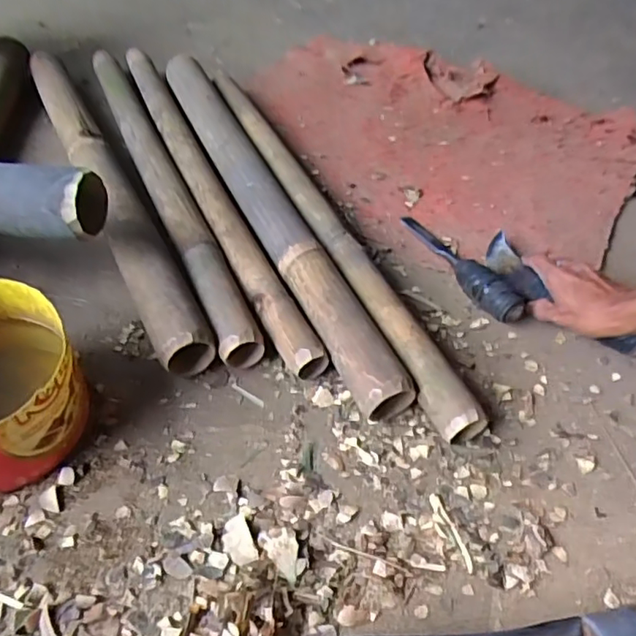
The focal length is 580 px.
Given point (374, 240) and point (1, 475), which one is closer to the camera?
point (1, 475)

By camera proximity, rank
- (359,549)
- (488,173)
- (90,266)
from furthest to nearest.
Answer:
(488,173), (90,266), (359,549)

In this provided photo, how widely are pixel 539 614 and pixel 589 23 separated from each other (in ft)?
3.387

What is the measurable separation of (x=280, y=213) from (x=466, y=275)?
0.698 ft

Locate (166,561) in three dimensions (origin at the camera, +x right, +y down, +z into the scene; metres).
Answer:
(-0.115, 0.185, 0.444)

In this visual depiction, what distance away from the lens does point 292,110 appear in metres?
0.875

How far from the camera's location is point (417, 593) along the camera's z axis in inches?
17.34

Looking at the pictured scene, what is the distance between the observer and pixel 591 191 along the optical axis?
74.9 centimetres

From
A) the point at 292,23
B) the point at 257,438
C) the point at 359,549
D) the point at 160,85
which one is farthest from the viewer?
the point at 292,23

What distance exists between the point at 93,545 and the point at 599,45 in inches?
42.68

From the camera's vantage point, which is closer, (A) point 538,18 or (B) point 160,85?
(B) point 160,85

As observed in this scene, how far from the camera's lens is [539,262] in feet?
1.933

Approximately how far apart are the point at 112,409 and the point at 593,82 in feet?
2.927

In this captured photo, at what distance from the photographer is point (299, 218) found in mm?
647

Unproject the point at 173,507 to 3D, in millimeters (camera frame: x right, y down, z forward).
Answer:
(-117, 154, 476)

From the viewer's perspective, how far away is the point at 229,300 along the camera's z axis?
56.2cm

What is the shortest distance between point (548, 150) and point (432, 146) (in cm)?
15.9

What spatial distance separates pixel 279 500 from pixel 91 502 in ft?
0.500

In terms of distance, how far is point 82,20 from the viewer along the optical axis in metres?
1.168

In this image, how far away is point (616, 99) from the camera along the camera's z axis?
0.905m

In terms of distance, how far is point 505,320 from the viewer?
0.593 m

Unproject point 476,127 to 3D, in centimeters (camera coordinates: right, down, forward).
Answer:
(23.0, -27.7, 84.3)

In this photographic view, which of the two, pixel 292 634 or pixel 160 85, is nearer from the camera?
pixel 292 634
